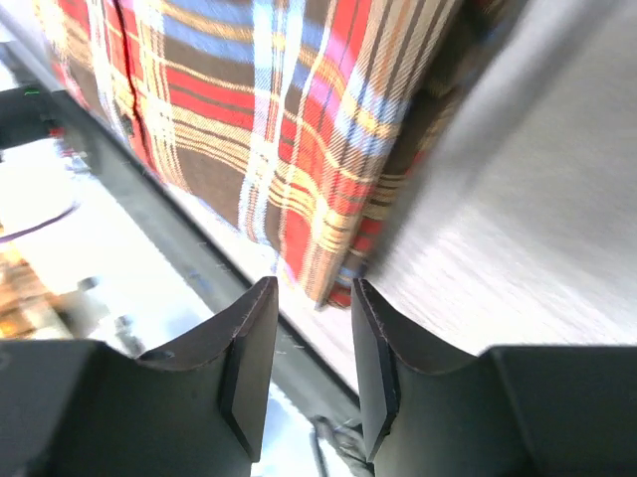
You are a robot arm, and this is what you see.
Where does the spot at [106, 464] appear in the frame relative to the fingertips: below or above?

In the frame, the spot at [106, 464] is below the fingertips.

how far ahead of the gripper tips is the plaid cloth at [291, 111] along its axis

Along the tool axis, the plaid cloth at [291, 111] sits beyond the tool tip by 5.0 cm.

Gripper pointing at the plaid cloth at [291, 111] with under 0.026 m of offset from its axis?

No.

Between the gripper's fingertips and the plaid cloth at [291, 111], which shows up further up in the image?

The plaid cloth at [291, 111] is further up in the image.

